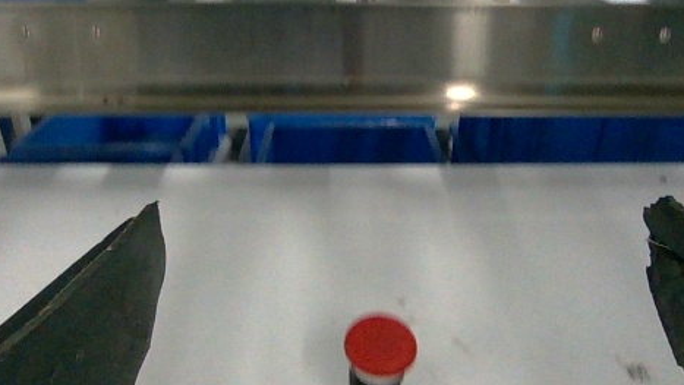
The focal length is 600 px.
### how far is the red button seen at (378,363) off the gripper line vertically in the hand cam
down: 190 mm

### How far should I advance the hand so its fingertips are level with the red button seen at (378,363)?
113 mm

